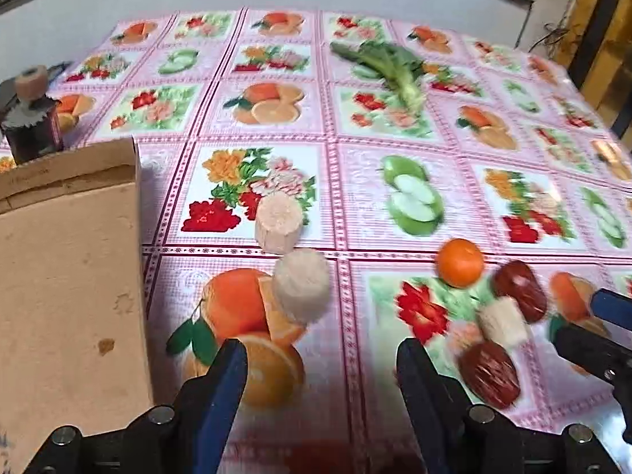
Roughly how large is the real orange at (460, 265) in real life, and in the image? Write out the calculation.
True span ≈ 3.2 cm
Edge pixels: (460, 238), (460, 288)
Span in pixels = 288 - 238 = 50 px
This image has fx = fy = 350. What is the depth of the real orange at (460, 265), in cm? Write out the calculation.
Depth = focal length * true span / span in pixels = 350 * 3.2 / 50 = 22.4 cm
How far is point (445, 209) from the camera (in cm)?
26.5
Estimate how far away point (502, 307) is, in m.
0.189
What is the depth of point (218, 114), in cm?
31.2
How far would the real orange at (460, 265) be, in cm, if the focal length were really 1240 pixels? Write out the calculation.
Depth = focal length * true span / span in pixels = 1240 * 3.2 / 50 = 79.4 cm
